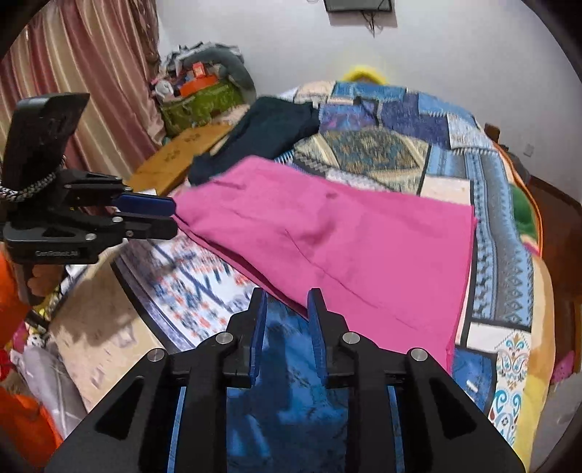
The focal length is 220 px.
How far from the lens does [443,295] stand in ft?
0.58

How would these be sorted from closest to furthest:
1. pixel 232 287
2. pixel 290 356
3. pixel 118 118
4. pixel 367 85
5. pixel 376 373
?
pixel 376 373
pixel 290 356
pixel 232 287
pixel 367 85
pixel 118 118

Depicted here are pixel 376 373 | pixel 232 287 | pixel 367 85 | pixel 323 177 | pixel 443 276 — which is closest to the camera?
pixel 376 373

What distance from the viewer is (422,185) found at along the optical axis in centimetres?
32.4

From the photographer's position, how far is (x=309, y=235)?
207 mm

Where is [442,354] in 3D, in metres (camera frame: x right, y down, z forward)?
(0.132, 0.095, 0.136)

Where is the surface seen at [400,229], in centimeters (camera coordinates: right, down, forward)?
(13.6, -1.3, 23.8)

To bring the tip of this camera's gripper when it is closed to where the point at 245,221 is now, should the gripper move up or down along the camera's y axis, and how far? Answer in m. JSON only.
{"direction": "up", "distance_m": 0.056}

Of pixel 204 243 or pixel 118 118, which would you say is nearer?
pixel 204 243

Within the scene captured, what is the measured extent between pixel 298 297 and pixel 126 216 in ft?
0.45

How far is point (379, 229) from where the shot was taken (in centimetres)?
23.6

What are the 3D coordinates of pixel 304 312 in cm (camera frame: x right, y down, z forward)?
(1.4, 5.0, 15.3)

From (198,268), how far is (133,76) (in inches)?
83.05

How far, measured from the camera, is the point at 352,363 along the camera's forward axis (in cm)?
6.8

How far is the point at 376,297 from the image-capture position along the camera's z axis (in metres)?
0.18

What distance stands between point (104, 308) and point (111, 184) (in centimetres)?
11.3

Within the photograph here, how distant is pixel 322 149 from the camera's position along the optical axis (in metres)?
0.40

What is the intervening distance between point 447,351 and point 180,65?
214.2 cm

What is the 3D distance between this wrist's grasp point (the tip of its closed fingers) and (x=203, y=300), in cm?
6.3

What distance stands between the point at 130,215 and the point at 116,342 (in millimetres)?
100

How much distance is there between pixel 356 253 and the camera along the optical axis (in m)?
0.21

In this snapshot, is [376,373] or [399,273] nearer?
[376,373]

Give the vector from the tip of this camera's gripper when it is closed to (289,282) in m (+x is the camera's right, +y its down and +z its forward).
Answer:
(0.003, -0.006, 0.035)

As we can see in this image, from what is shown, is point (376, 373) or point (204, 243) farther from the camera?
point (204, 243)

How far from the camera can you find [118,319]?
141 millimetres

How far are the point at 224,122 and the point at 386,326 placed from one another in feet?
3.56

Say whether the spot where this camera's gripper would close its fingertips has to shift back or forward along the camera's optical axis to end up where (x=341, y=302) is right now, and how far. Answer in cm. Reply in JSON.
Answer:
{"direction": "forward", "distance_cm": 3.9}
